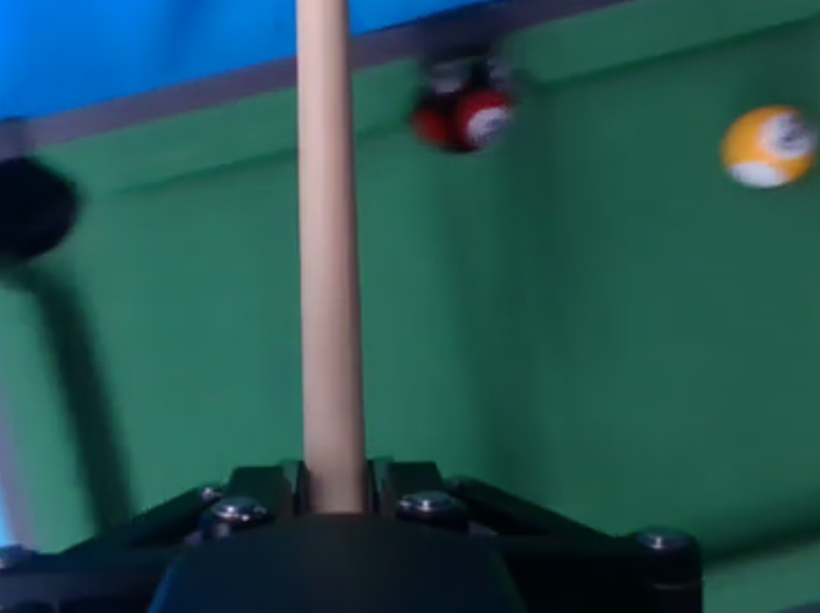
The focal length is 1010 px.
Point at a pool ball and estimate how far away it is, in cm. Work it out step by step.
Pixel: (767, 149)
Edge pixels: (769, 108), (769, 187)
Apparent span = 187 - 108 = 79 px
Physical span: about 2.5 cm
Depth = focal length * physical span / apparent span = 1010 * 2.5 / 79 = 32.0 cm
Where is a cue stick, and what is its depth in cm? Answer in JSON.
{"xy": [333, 407], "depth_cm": 16.7}
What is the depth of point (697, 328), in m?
0.35
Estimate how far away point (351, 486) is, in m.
0.16
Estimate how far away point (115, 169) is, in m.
0.32
